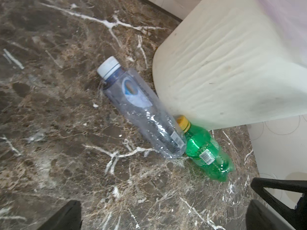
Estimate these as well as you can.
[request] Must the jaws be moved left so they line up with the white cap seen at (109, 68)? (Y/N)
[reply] Y
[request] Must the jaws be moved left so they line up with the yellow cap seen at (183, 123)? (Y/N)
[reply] N
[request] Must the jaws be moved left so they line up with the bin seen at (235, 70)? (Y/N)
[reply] N
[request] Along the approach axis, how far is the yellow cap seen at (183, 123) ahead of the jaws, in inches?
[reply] 8.1
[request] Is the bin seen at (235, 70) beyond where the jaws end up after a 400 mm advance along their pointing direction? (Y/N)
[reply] N
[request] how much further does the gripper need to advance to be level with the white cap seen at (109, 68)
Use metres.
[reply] 0.177
